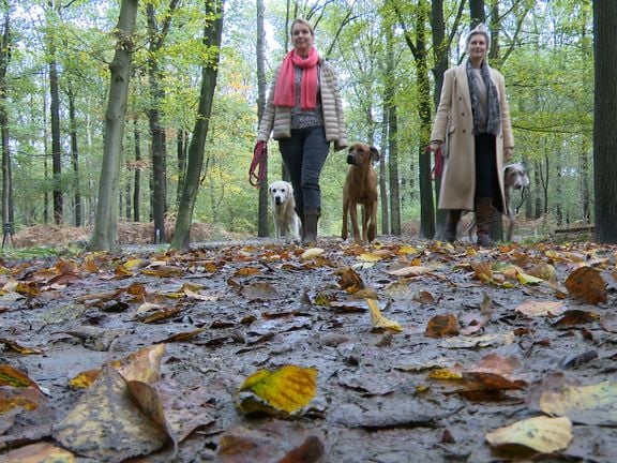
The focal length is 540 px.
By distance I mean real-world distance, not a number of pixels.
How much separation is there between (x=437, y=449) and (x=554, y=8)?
17681mm

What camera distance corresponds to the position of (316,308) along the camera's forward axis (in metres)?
1.96

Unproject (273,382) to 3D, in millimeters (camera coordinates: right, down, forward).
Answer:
(-58, 256, 922)

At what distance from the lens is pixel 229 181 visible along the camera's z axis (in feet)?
114

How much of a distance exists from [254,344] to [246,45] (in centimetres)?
3776

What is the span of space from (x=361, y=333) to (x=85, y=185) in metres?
28.6

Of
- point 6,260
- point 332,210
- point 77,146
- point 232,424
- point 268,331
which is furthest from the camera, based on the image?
point 332,210

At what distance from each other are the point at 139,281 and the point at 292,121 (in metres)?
3.21

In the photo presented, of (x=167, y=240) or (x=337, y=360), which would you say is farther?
(x=167, y=240)

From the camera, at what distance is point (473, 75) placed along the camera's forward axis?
19.0ft

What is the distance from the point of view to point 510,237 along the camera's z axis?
11.6 meters

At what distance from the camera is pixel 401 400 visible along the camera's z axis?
36.6 inches

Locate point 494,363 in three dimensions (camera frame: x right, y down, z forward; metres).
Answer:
(0.36, 0.26, 1.03)

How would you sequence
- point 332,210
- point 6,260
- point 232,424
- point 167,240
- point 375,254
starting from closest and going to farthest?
point 232,424, point 375,254, point 6,260, point 167,240, point 332,210

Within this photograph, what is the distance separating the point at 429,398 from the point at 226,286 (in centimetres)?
189

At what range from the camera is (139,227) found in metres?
25.2

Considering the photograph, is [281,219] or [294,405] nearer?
[294,405]

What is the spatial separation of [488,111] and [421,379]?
5.20m

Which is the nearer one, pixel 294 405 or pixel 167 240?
pixel 294 405

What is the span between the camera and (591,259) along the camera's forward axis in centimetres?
314

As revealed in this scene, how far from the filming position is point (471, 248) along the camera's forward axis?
16.4 ft

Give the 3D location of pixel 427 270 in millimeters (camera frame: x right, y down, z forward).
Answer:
(615, 201, 2740)

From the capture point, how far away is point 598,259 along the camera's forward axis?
10.2ft
